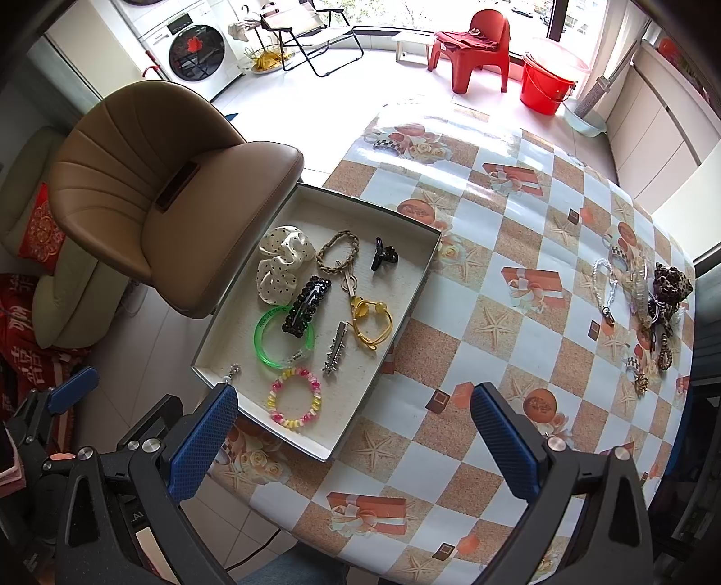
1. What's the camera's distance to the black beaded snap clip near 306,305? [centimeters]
32.2 cm
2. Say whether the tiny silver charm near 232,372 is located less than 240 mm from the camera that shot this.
nope
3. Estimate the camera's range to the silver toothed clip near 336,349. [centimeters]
31.3 cm
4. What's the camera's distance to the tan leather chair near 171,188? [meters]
0.624 m
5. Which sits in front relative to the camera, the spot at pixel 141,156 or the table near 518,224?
the table near 518,224
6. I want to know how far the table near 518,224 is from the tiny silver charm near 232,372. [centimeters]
44.0 cm
